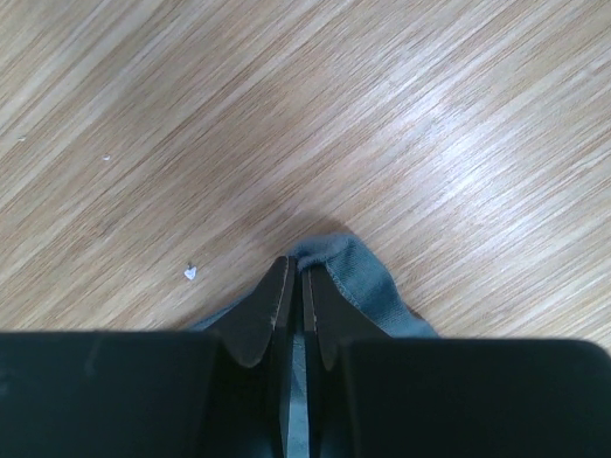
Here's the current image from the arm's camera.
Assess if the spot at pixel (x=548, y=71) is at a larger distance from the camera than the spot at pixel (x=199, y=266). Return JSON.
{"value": false}
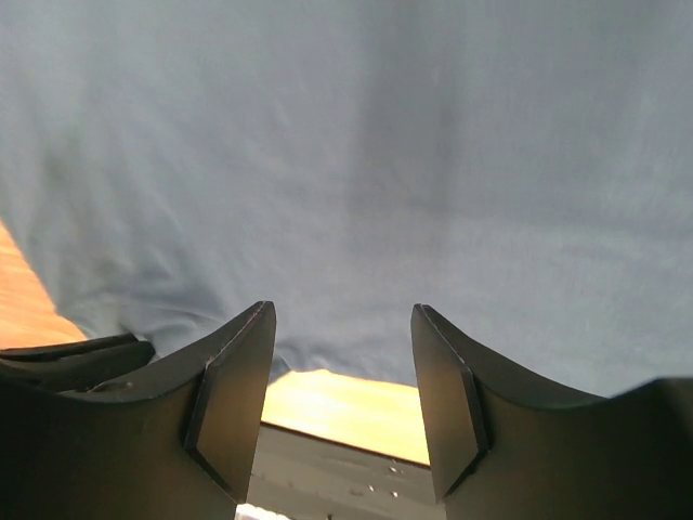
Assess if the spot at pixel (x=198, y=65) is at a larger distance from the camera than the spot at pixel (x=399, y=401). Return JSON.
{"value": false}
